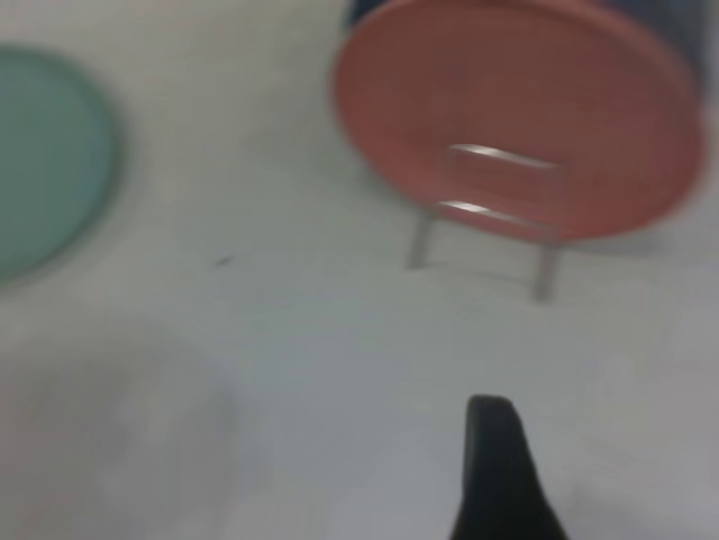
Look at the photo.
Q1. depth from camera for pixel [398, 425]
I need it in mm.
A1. 419 mm

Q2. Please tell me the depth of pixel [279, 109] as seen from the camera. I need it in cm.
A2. 51.3 cm

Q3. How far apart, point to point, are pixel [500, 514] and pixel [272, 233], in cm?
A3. 40.0 cm

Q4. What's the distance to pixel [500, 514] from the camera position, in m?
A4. 0.087 m

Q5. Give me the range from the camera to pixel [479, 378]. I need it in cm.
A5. 42.5 cm

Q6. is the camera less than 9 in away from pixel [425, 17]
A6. no

